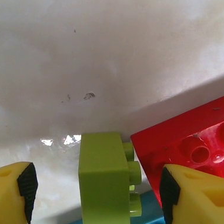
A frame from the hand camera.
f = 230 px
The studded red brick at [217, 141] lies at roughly 9.8 centimetres from the camera.
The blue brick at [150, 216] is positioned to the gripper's right.
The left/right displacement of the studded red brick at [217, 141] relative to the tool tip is 5.1 centimetres to the right.
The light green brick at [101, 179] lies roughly 0.8 centimetres from the fingertips.
